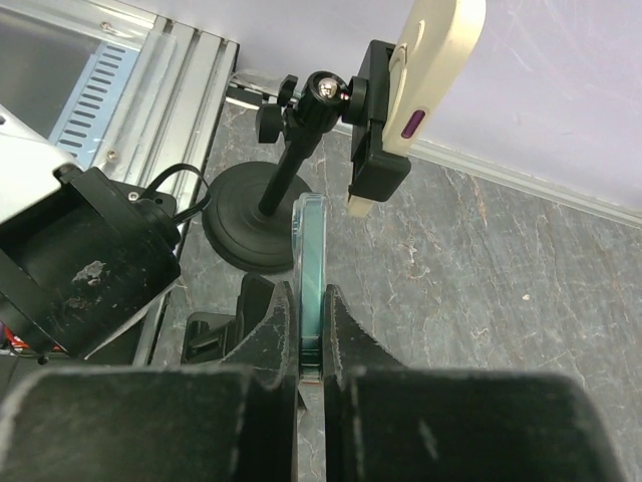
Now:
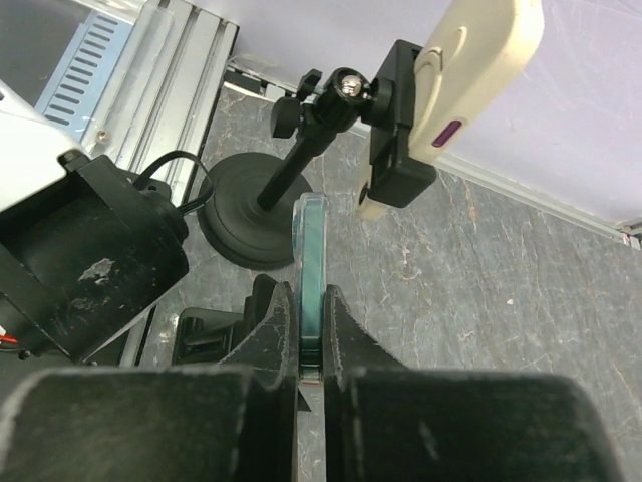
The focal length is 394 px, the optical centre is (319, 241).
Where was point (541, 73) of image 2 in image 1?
[542, 63]
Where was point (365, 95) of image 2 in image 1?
[342, 96]
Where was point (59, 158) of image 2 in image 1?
[54, 172]
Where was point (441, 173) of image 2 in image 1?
[447, 171]
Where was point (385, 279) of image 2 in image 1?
[392, 279]
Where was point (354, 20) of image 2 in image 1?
[348, 28]
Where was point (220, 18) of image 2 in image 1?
[221, 38]
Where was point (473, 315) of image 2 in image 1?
[487, 312]
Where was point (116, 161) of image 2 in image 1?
[125, 177]
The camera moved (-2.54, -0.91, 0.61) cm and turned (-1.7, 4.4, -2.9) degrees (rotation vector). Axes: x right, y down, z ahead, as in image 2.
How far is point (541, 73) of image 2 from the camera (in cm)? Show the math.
In image 1: (542, 63)
Lens distortion: small
Corrected for the turn = (542, 63) rotated by (1.7, -4.4, 2.9) degrees = (515, 67)
Shift in x = 515 - 541 = -26 px
Pixels from centre = 515 - 319 = 196 px
Depth = (focal length * move right - pixels from centre * move ahead) / shift = (394 * (-2.54) - 196 * 0.61) / (-26) = (-1000.76 - 119.56) / (-26) = -1120.32 / (-26) = 43.1 cm
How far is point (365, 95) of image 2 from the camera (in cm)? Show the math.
In image 1: (342, 96)
Lens distortion: small
Corrected for the turn = (342, 96) rotated by (1.7, -4.4, 2.9) degrees = (319, 84)
Shift in x = 319 - 365 = -46 px
Pixels from centre = 319 - 319 = 0 px
Depth = (focal length * move right - pixels from centre * move ahead) / shift = (394 * (-2.54) - 0 * 0.61) / (-46) = (-1000.76 - 0) / (-46) = -1000.76 / (-46) = 21.8 cm
